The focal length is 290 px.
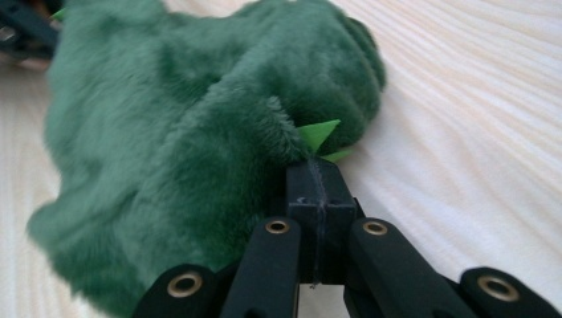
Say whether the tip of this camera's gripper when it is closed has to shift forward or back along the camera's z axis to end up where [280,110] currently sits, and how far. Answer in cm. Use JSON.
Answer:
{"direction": "back", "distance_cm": 2.1}

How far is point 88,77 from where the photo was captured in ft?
0.34

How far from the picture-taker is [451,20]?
0.18 metres

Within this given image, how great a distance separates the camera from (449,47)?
167mm

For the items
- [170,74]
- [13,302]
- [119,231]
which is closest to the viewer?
[119,231]

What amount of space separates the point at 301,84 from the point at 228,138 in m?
0.03

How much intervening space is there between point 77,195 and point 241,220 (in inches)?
2.16

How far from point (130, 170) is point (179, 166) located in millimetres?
16

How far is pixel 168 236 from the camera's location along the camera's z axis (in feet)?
0.28

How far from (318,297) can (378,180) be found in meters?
0.06

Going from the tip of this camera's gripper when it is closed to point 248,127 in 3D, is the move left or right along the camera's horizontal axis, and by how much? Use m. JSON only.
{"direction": "left", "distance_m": 0.019}

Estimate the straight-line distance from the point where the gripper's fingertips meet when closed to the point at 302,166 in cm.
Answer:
1.7

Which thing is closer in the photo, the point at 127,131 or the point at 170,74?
the point at 127,131

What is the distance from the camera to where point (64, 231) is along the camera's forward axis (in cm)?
8.9

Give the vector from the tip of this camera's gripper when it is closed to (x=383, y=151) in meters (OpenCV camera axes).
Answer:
(0.042, -0.010, 0.031)

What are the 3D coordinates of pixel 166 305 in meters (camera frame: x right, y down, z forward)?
(-0.020, 0.026, 0.050)

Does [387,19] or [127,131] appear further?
[387,19]

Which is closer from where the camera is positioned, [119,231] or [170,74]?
[119,231]

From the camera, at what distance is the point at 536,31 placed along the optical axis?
162 millimetres

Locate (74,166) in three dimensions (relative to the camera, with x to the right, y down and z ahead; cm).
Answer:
(-7.0, 0.3, 9.7)

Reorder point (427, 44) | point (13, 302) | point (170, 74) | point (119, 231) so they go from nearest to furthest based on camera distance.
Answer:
point (119, 231)
point (170, 74)
point (13, 302)
point (427, 44)

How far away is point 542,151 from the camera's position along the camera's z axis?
13.1 centimetres

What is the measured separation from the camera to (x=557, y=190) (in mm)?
122

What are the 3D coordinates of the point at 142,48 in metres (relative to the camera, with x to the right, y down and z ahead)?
(-0.057, -0.046, 0.119)

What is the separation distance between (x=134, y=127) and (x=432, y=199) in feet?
0.41

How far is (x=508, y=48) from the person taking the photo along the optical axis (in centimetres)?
16.0

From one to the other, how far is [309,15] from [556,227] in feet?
0.42
